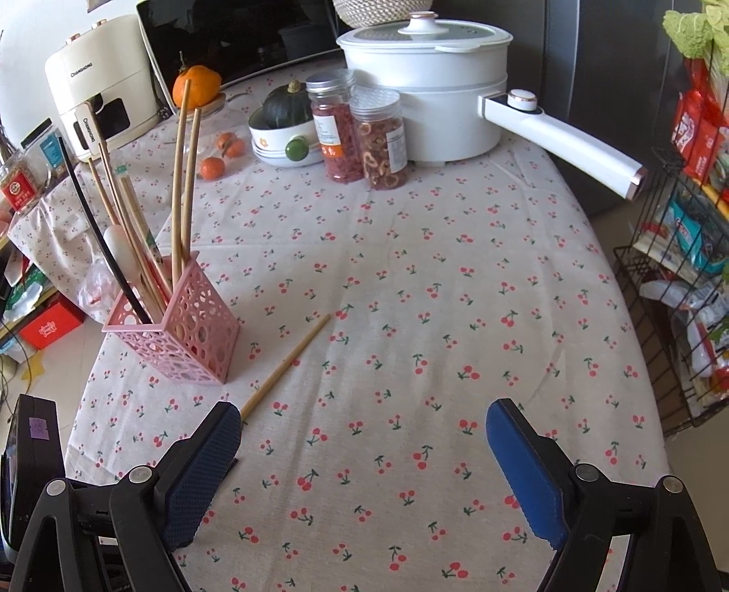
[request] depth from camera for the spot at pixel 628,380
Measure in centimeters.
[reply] 21.8
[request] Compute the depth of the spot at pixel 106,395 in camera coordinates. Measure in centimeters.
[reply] 28.4
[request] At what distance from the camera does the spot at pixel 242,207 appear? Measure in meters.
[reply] 0.430
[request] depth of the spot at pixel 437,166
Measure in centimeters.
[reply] 42.5
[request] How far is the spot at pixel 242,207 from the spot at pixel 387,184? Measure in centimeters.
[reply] 20.1
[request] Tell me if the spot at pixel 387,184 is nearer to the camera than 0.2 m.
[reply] No.
